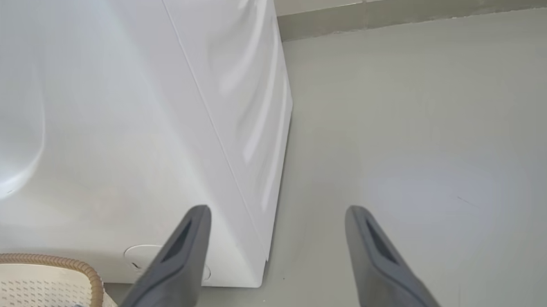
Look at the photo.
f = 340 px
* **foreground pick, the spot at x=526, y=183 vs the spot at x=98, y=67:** The spot at x=98, y=67.
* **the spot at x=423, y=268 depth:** 41.3cm.
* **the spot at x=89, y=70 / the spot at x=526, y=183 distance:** 54.2cm.
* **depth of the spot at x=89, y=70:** 20.7cm.
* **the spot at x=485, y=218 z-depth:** 44.4cm.
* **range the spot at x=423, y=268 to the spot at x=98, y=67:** 40.5cm.
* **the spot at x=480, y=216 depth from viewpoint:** 44.8cm.
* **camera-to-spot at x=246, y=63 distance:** 40.4cm.
